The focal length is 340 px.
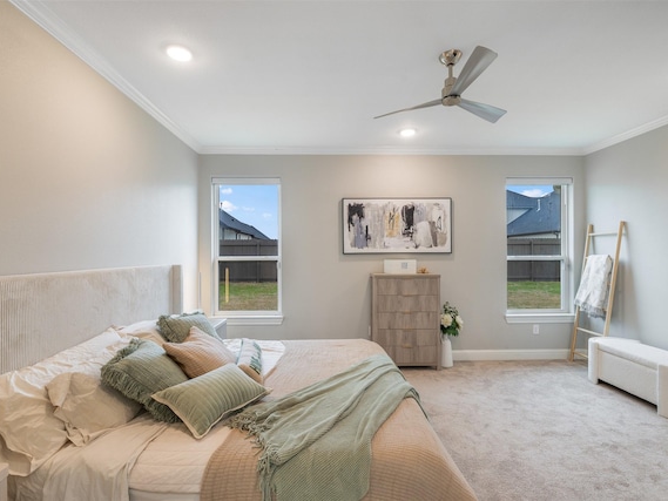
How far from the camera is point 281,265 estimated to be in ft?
13.8

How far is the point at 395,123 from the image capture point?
3397 millimetres

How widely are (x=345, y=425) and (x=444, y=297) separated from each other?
309cm

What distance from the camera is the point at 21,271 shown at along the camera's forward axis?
62.9 inches

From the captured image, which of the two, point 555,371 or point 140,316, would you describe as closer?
point 140,316

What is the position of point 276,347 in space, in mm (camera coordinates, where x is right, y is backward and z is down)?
(-475, -2766, 803)

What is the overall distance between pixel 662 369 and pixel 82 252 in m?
4.40

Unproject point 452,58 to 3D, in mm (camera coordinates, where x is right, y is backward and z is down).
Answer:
(752, -2146, -1222)

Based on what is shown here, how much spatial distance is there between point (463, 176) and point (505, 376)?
2402 mm

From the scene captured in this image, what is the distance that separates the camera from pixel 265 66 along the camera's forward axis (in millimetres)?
2291

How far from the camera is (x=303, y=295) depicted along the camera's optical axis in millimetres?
4202

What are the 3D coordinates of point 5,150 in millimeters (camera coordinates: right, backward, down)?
(-1501, -1518, -455)

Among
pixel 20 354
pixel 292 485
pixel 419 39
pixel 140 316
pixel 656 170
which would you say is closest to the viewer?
pixel 292 485

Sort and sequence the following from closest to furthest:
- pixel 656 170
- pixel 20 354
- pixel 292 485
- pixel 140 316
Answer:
pixel 292 485 < pixel 20 354 < pixel 140 316 < pixel 656 170

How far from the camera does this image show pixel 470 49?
6.92ft

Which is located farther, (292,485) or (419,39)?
(419,39)

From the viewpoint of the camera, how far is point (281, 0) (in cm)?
171

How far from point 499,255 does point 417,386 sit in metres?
2.02

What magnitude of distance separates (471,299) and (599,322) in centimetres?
149

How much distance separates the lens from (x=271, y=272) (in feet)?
14.1

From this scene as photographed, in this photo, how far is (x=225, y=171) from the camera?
418 cm

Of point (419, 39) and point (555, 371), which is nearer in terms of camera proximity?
point (419, 39)

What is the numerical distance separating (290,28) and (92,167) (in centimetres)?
150
